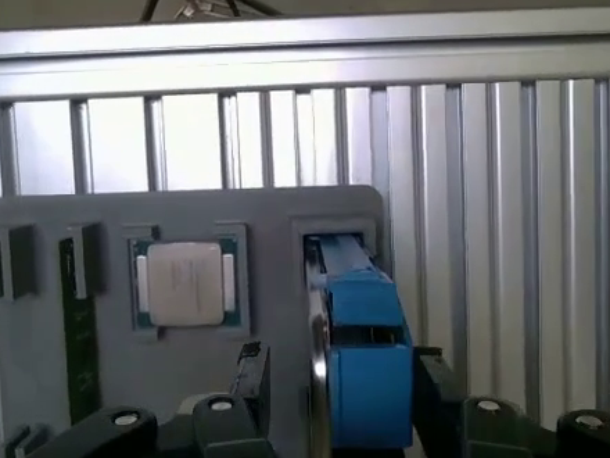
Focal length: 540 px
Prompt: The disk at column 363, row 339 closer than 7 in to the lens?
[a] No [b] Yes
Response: [b] Yes

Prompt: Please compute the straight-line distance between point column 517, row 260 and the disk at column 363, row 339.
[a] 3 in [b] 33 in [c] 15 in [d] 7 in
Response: [d] 7 in

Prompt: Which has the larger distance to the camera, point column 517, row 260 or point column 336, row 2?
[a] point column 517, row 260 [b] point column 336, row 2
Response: [b] point column 336, row 2

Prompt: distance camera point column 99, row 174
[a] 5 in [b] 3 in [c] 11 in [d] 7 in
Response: [c] 11 in

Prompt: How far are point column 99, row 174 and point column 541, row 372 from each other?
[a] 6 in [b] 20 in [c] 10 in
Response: [c] 10 in

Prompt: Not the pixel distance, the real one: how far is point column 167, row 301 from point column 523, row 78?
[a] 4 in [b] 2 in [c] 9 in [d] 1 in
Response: [c] 9 in

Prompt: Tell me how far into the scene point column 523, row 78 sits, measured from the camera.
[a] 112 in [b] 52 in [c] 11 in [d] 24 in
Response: [c] 11 in

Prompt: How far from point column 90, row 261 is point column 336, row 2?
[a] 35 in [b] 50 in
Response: [a] 35 in

